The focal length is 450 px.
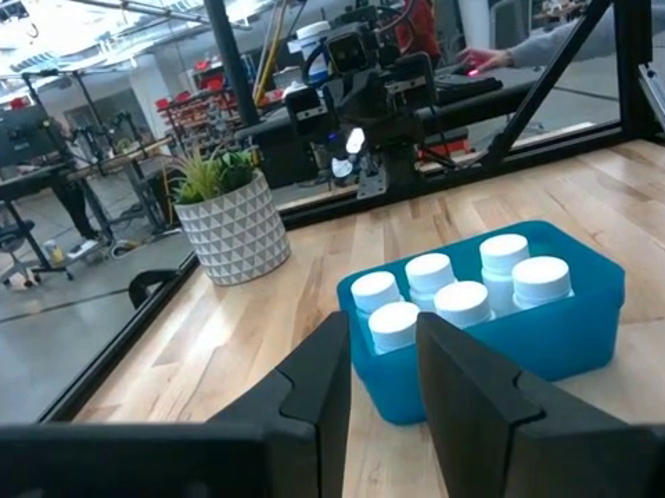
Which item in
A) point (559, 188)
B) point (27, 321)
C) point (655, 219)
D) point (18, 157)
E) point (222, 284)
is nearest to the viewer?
point (655, 219)

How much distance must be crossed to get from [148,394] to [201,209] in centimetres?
20.6

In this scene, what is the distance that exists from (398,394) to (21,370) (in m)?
2.50

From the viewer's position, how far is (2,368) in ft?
7.37

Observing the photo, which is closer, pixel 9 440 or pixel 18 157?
pixel 9 440

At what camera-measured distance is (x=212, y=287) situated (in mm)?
517

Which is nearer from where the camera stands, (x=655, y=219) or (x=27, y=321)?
(x=655, y=219)

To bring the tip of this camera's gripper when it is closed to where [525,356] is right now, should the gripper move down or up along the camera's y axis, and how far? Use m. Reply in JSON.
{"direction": "down", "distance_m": 0.039}

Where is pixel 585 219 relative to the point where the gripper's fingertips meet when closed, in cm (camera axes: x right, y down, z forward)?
(21.0, -4.6, 27.9)

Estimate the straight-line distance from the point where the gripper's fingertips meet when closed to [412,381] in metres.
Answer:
0.15

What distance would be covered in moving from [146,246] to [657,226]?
3.28 meters

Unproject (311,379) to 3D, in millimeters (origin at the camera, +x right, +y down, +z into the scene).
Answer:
(-3, 20, 70)

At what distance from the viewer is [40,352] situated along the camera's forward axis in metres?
2.27

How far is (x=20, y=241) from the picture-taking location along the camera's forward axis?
3520mm

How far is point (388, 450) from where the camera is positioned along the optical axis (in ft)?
0.85

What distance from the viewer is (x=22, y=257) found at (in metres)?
3.66

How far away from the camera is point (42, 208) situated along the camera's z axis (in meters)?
3.58

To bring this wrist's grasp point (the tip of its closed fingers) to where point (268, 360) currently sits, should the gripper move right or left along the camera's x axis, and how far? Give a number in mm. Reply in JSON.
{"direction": "left", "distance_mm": 65}

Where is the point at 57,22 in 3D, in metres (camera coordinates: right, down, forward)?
(-1.954, -1.609, 3.217)

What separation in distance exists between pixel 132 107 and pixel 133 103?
1.29 inches

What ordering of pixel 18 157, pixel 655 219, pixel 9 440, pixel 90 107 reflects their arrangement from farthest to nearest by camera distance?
1. pixel 90 107
2. pixel 18 157
3. pixel 655 219
4. pixel 9 440

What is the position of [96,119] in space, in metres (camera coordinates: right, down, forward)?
(-1.756, -0.963, 3.364)

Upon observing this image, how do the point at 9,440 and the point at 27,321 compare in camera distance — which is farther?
the point at 27,321

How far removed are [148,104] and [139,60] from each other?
31.4cm

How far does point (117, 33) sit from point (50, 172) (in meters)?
1.12

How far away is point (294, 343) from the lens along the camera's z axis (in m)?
0.37

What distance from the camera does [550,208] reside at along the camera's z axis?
42.4cm
